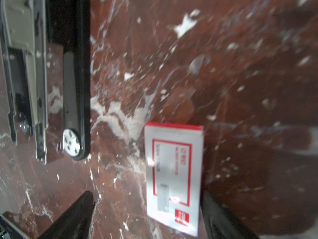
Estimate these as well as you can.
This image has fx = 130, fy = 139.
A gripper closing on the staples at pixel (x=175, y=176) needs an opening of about 39 mm.
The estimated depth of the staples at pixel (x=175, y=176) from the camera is 93 mm.
